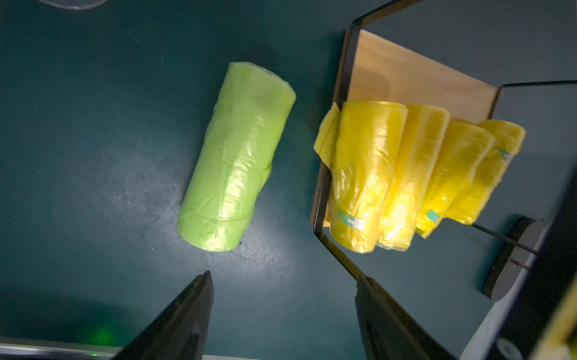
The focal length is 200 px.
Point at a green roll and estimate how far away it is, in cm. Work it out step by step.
Location: (255, 101)
Endpoints: (204, 249), (266, 69)
Apparent size = sqrt((266 - 204)^2 + (249 - 69)^2) = 190 px
Physical size ≈ 12.9 cm
Distance from the camera = focal length * physical size / apparent size = 200 * 12.9 / 190 = 13.6 cm
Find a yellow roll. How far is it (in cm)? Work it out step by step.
Location: (371, 125)
Endpoints: (345, 247), (376, 101)
Apparent size = sqrt((376 - 345)^2 + (247 - 101)^2) = 149 px
Physical size ≈ 12.5 cm
Distance from the camera = focal length * physical size / apparent size = 200 * 12.5 / 149 = 16.8 cm
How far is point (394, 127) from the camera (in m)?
0.162
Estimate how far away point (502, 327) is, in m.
0.090
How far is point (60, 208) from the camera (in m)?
0.151
